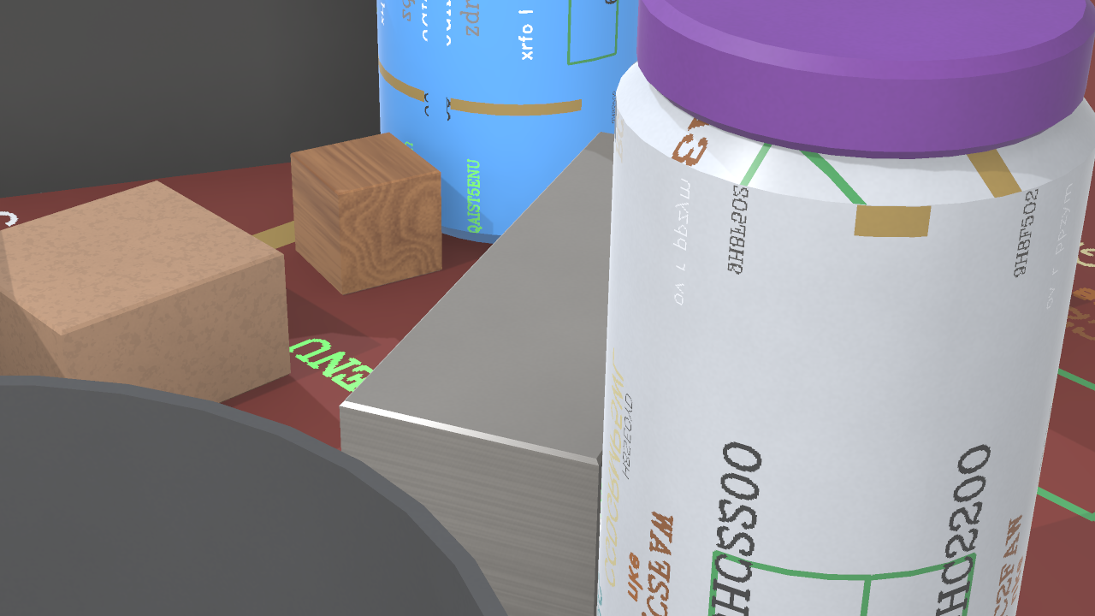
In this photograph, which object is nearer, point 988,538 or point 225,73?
point 988,538

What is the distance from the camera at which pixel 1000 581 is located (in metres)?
0.310

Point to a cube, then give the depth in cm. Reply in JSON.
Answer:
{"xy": [367, 212], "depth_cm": 51.0}

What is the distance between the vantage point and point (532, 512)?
1.175 feet

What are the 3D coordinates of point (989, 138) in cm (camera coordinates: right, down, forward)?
(6.3, -2.4, 26.5)

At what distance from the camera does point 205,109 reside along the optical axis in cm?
57.9

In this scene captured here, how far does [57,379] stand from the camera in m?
0.292

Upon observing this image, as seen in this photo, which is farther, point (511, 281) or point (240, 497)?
point (511, 281)

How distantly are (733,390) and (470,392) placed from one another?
94 millimetres

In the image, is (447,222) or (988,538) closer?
(988,538)

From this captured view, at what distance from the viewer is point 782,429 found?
0.284 meters

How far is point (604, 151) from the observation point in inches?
18.63

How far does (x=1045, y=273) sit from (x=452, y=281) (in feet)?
0.875

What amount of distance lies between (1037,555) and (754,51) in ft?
0.642

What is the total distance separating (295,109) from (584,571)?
27.1cm

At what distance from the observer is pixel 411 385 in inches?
14.56

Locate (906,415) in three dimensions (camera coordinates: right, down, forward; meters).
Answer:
(0.055, 0.016, 0.281)

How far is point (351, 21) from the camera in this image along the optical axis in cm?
58.2
